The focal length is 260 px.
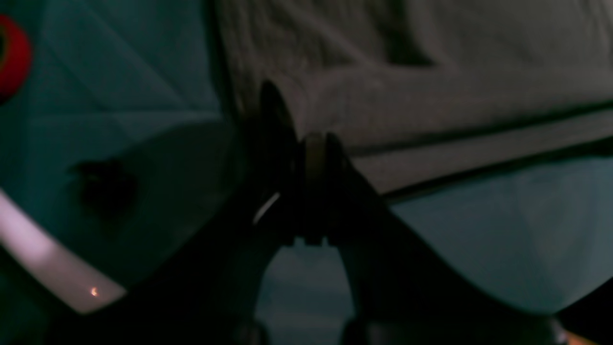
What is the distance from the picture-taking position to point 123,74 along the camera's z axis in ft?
0.431

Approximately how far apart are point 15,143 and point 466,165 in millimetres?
251

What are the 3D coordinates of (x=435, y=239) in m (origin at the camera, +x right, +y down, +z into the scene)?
(0.082, 0.043, 0.172)

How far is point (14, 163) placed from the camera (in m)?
0.119

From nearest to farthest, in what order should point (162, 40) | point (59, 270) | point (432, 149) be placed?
1. point (59, 270)
2. point (162, 40)
3. point (432, 149)

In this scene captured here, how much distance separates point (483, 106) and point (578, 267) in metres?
0.156

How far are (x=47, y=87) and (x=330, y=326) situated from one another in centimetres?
19.4

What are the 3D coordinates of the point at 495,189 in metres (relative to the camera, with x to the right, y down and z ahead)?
(0.133, 0.011, 0.186)

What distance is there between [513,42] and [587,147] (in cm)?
10.8

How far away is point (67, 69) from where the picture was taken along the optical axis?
125 mm

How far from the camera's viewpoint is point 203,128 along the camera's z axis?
14.0 cm

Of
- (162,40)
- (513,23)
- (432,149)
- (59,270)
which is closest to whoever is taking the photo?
(59,270)

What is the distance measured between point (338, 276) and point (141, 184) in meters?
0.119

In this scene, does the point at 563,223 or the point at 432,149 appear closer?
the point at 432,149

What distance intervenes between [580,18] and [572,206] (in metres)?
0.161

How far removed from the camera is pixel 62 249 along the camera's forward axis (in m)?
0.116

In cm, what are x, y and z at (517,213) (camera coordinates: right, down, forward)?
(15.3, 2.8, 19.1)

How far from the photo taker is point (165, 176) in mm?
135

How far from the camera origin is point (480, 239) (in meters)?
0.181

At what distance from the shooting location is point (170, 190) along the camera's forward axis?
0.443 ft

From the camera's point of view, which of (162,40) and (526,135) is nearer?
(162,40)

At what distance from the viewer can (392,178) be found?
16.1cm
